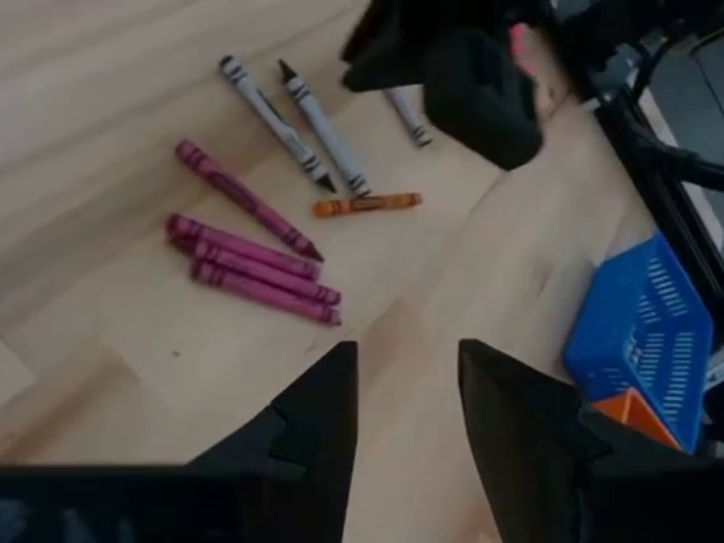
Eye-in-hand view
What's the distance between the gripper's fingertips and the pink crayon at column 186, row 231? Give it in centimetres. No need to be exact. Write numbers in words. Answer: fifteen centimetres
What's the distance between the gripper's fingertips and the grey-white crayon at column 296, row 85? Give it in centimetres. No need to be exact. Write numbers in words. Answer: twenty-two centimetres
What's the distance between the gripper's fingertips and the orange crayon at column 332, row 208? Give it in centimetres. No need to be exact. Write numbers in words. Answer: eighteen centimetres
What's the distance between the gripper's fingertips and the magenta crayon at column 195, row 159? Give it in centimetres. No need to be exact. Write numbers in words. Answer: seventeen centimetres
